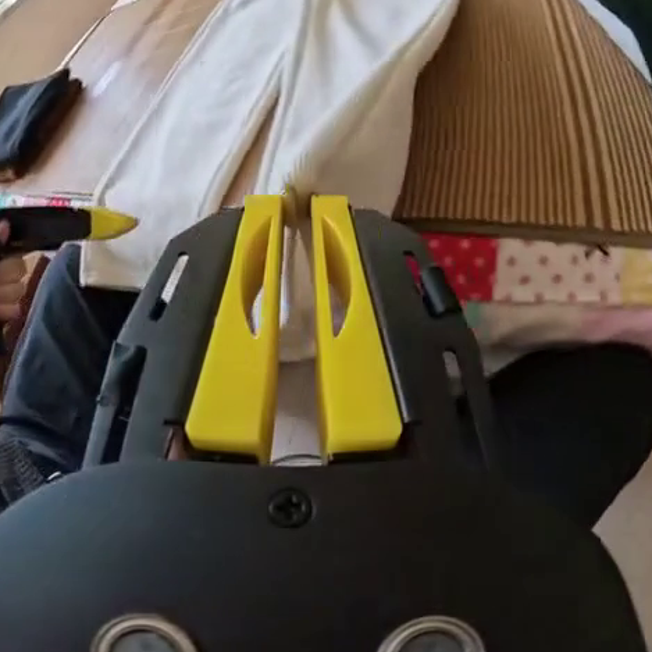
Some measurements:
Comparing the point at (431, 75) and the point at (184, 528), the more distant object is the point at (431, 75).
The camera is separated from the point at (207, 63) by 58.6 centimetres.
Relative to the camera, the point at (419, 132) sits at a depth of 39.8 centimetres.
